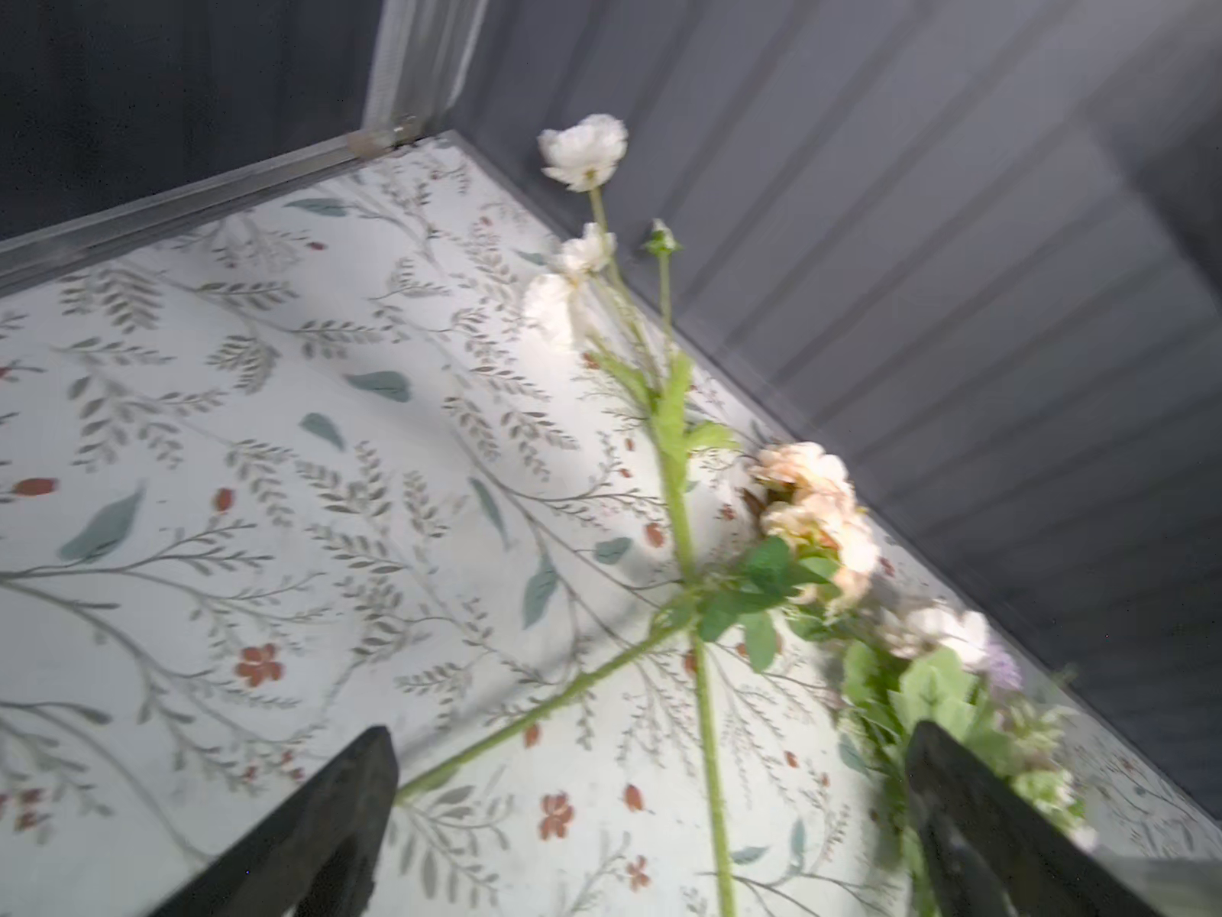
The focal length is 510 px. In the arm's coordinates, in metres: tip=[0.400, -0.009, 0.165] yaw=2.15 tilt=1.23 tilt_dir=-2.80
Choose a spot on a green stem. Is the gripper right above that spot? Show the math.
Green stem: pixel (583, 682)
Where the gripper would land: (426, 830)
Offset right in the image ≈ 0.059 m
Offset up in the image ≈ 0.058 m
Image right, in the arm's axes = (cos(yaw), sin(yaw)) = (cos(2.15), sin(2.15)) = (-0.547, 0.837)
Image up, in the arm's axes = (-sin(yaw), cos(yaw)) = (-0.837, -0.547)
Move = offset right × image right + offset up × image up = 0.059 × (-0.547, 0.837) + 0.058 × (-0.837, -0.547) = (-0.081, 0.018) m
Target = tip + move = (0.400, -0.009) + (-0.081, 0.018) = (0.319, 0.009) m
Distance to move = √((-0.081)² + 0.018²) = 0.083 m
Lined up (within 0.02 m)? 0.083 ≥ 0.02, so no
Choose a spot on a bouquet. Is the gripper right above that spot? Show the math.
Bouquet: pixel (925, 666)
Where the gripper would land: (426, 830)
Offset right in the image ≈ 0.234 m
Offset up in the image ≈ 0.078 m
Image right, in the arm's axes = (cos(yaw), sin(yaw)) = (cos(2.15), sin(2.15)) = (-0.547, 0.837)
Image up, in the arm's axes = (-sin(yaw), cos(yaw)) = (-0.837, -0.547)
Move = offset right × image right + offset up × image up = 0.234 × (-0.547, 0.837) + 0.078 × (-0.837, -0.547) = (-0.193, 0.153) m
Target = tip + move = (0.400, -0.009) + (-0.193, 0.153) = (0.207, 0.144) m
Distance to move = √((-0.193)² + 0.153²) = 0.246 m
Lined up (within 0.02 m)? 0.246 ≥ 0.02, so no
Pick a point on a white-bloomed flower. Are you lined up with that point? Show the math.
White-bloomed flower: pixel (583, 150)
Where the gripper would land: (426, 830)
Offset right in the image ≈ -0.014 m (measured in the arm's xy plane; from this camera angle, the point appears right of the landing spot)
Offset up in the image ≈ 0.349 m
Image right, in the arm's axes = (cos(yaw), sin(yaw)) = (cos(2.15), sin(2.15)) = (-0.547, 0.837)
Image up, in the arm's axes = (-sin(yaw), cos(yaw)) = (-0.837, -0.547)
Move = offset right × image right + offset up × image up = -0.014 × (-0.547, 0.837) + 0.349 × (-0.837, -0.547) = (-0.284, -0.203) m
Target = tip + move = (0.400, -0.009) + (-0.284, -0.203) = (0.116, -0.212) m
Distance to move = √((-0.284)² + (-0.203)²) = 0.349 m
Lined up (within 0.02 m)? 0.349 ≥ 0.02, so no
